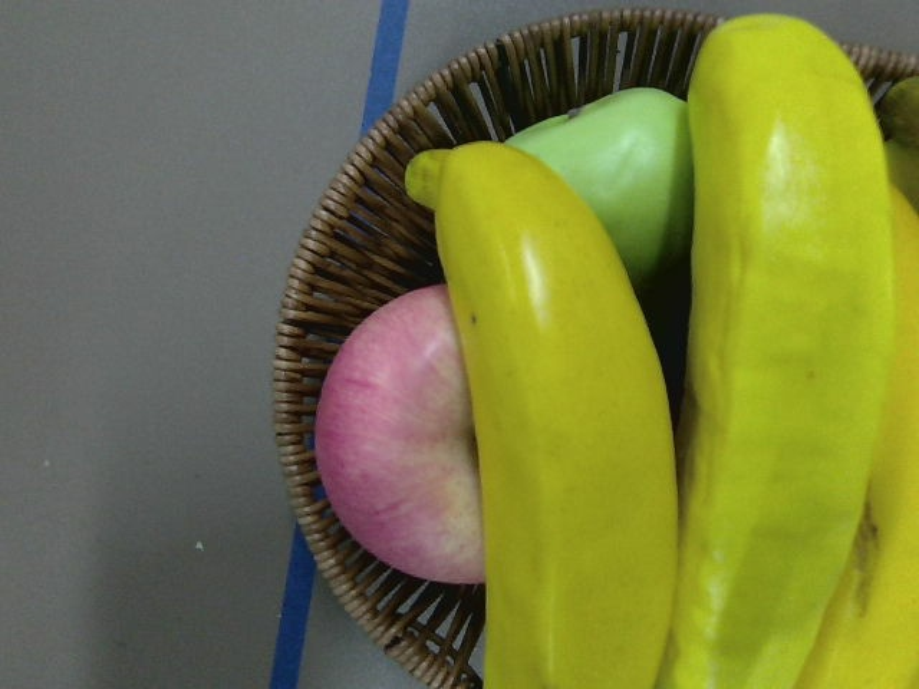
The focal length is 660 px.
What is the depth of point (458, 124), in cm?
21.5
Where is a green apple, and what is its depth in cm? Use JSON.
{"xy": [621, 150], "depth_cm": 17.2}
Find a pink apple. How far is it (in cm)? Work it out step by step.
Location: (394, 415)
Opposite edges: (379, 309), (409, 572)
Size in the image = sqrt((409 - 379)^2 + (572 - 309)^2) = 265 px
Physical size: about 6.9 cm
Distance = focal length * physical size / size in the image = 660 * 6.9 / 265 = 17.2 cm
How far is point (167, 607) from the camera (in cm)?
24.6
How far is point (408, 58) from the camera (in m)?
0.25
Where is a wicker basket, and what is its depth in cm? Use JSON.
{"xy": [365, 250], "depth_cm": 22.1}
